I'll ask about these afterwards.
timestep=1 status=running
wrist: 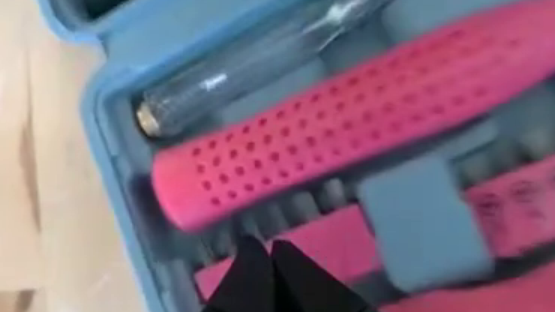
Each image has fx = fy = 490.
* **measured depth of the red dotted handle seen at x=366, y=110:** 13.4 cm
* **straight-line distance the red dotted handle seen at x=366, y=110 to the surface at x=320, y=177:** 2.3 cm
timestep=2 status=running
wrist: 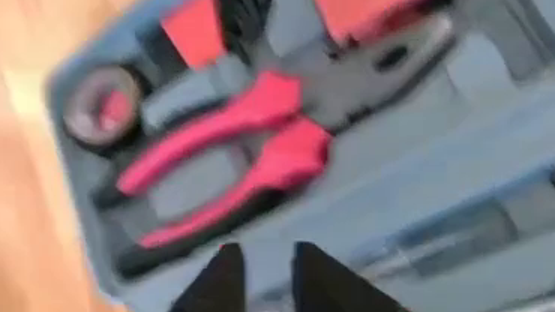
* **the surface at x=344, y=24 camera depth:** 17.4 cm
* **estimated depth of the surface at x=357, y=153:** 16.5 cm
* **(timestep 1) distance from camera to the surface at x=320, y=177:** 14.1 cm
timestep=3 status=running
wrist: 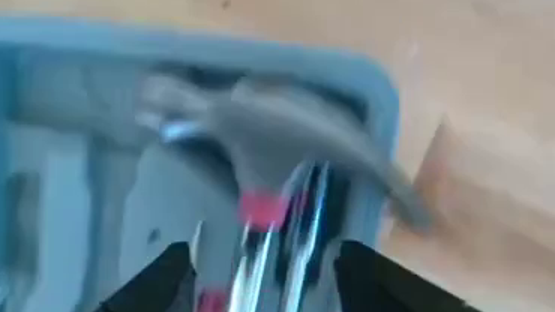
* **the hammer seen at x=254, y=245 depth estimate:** 13.8 cm
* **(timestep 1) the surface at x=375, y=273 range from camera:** 13.2 cm
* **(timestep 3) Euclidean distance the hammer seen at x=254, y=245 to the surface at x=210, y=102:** 4.2 cm
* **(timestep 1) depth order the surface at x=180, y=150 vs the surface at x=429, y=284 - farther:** the surface at x=180, y=150
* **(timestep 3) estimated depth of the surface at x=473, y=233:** 15.2 cm
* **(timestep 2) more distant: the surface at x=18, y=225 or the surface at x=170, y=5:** the surface at x=18, y=225
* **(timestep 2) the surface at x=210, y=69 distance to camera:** 19.8 cm
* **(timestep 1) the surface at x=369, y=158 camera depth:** 14.0 cm
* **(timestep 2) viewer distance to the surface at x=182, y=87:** 19.9 cm
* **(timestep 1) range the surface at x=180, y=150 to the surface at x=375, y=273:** 6.7 cm
